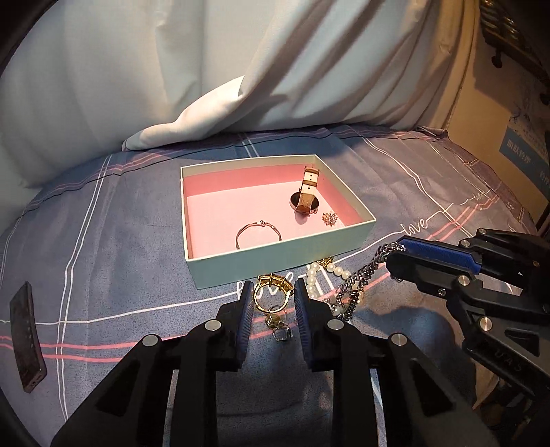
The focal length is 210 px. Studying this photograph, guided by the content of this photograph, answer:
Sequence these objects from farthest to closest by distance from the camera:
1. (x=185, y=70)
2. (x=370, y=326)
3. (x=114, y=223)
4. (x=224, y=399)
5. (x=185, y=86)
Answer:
(x=185, y=86)
(x=185, y=70)
(x=114, y=223)
(x=370, y=326)
(x=224, y=399)

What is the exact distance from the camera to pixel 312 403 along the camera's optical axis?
0.420ft

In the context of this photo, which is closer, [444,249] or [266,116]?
[444,249]

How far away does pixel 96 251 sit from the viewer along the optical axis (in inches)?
8.09

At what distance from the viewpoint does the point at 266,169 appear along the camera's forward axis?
0.299 metres

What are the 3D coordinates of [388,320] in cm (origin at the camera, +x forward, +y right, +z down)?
(18.4, 11.9, 9.2)

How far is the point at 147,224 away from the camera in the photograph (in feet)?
0.795

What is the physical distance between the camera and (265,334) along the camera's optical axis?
6.74 inches

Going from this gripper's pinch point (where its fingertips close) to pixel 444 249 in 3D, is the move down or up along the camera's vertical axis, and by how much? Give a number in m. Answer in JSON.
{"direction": "up", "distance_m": 0.025}

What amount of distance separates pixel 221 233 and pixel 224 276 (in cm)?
7.0

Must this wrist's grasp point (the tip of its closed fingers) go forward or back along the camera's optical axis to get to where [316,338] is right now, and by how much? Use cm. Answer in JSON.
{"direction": "back", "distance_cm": 5.5}

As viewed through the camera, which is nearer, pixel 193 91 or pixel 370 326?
pixel 370 326

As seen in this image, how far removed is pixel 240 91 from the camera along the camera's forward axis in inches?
9.69

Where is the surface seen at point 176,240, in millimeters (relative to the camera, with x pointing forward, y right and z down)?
(231, -115, 9)

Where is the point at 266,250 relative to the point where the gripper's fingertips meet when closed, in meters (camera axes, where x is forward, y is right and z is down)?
(0.052, -0.007, -0.019)

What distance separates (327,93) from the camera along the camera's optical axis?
0.340m

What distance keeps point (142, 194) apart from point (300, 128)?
1.193 feet

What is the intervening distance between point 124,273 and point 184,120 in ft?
0.830

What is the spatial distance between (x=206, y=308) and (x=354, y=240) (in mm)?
174

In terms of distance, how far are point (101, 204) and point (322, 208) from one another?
36.0cm

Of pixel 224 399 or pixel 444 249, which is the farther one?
pixel 224 399

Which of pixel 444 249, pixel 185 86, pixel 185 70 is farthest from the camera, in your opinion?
pixel 185 86

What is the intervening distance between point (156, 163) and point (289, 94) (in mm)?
272

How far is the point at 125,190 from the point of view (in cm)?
28.8

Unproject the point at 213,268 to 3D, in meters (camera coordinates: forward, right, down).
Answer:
(0.174, -0.053, 0.030)

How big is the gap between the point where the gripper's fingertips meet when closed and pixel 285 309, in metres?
0.072

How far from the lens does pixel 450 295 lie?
0.256 feet
